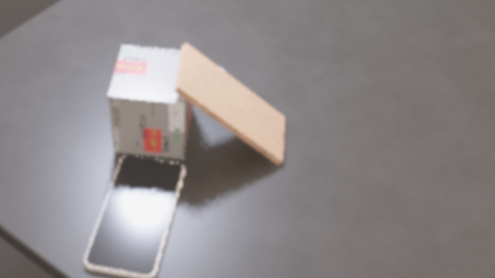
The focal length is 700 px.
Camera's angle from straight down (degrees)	43
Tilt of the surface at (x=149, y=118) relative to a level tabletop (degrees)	90
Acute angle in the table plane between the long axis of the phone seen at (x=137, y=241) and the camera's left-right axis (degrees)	81
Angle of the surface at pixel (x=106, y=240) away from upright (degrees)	90
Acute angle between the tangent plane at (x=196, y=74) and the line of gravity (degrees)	51
